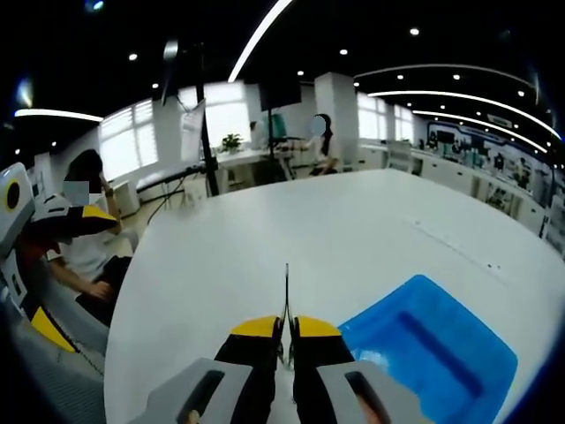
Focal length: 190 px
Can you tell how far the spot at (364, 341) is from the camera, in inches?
5.4 in.
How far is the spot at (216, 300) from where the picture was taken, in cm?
20.9 cm.
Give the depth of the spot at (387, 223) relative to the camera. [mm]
352 mm.
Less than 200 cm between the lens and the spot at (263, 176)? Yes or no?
No.
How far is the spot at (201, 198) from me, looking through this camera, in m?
0.493 m.
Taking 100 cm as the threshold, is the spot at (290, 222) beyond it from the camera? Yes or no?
No.
